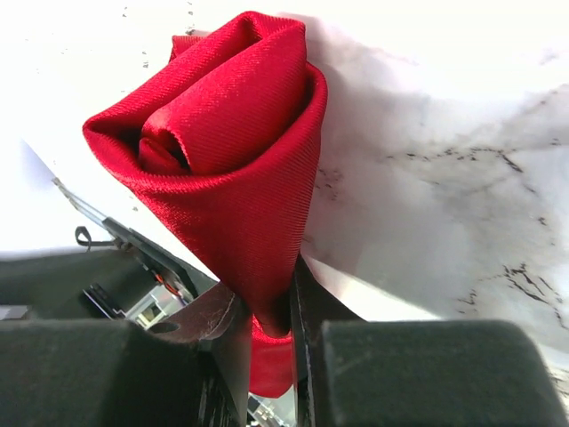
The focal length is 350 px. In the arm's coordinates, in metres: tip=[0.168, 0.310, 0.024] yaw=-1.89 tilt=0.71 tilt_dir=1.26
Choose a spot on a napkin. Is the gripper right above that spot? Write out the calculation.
Napkin: pixel (231, 133)
Where the gripper would land: (292, 241)
Gap right in the image ≈ 0.015 m, ignoring height (the point only appears left of the landing spot because of the viewpoint)
Gap up in the image ≈ 0.086 m
Image right, in the arm's axes = (cos(yaw), sin(yaw)) = (cos(-1.89), sin(-1.89)) = (-0.314, -0.949)
Image up, in the arm's axes = (-sin(yaw), cos(yaw)) = (0.949, -0.314)
Move = gap right * image right + gap up * image up = 0.015 * (-0.314, -0.949) + 0.086 * (0.949, -0.314) = (0.077, -0.041) m
Target = tip + move = (0.168, 0.310) + (0.077, -0.041) = (0.245, 0.269) m
Length of the move = sqrt(0.077^2 + (-0.041)^2) = 0.087 m
Lined up (within 0.02 m)? 0.087 >= 0.02, so no
